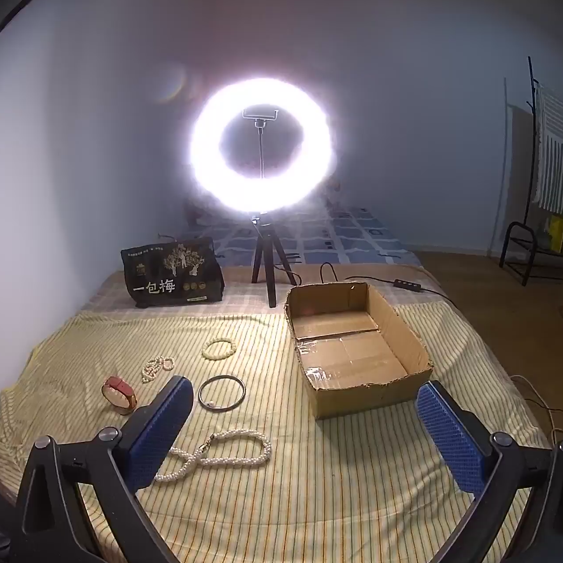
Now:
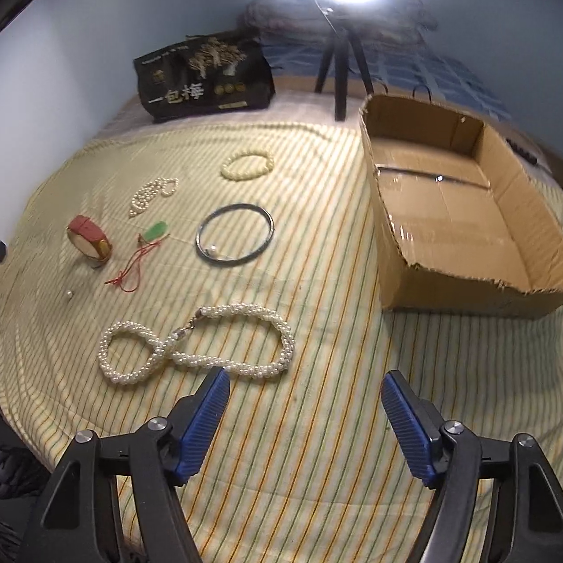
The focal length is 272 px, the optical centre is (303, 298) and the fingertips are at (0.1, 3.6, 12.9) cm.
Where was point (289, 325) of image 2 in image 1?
[265, 436]
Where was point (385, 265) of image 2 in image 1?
[309, 395]
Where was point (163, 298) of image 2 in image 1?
[185, 432]
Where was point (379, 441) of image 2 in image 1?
[331, 483]
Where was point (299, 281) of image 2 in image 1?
[266, 414]
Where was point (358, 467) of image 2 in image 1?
[323, 499]
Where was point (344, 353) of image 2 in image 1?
[299, 445]
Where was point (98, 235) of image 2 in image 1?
[130, 392]
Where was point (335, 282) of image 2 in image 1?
[286, 411]
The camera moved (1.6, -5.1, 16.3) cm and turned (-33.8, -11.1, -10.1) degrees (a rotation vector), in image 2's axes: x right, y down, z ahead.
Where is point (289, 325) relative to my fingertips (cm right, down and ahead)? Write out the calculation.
In image 1: (265, 436)
Lens distortion: too large to triangulate
Depth by eye ≈ 19.3 cm
Right of the camera = (x - centre x) × depth / focal length = (289 - 303) × 19.3 / 272 = -1.0 cm
Down from the camera = (y - centre y) × depth / focal length = (325 - 298) × 19.3 / 272 = 1.9 cm
From the fingertips = (right, down, depth) - fingertips = (-1.0, 1.9, 19.3) - (0.1, 3.6, 12.9) = (-1.1, -1.7, 6.4) cm
If I closed now, would that point be between the fingertips? no
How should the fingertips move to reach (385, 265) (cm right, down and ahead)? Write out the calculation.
In image 1: (309, 395)
Lens distortion: too large to triangulate
Depth by eye ≈ 17.0 cm
Right of the camera ≈ 5.4 cm
Down from the camera ≈ -2.2 cm
From the fingertips = (right, down, depth) - fingertips = (5.4, -2.2, 17.0) - (0.1, 3.6, 12.9) = (5.3, -5.8, 4.1) cm
If I closed now, would that point be between the fingertips? no
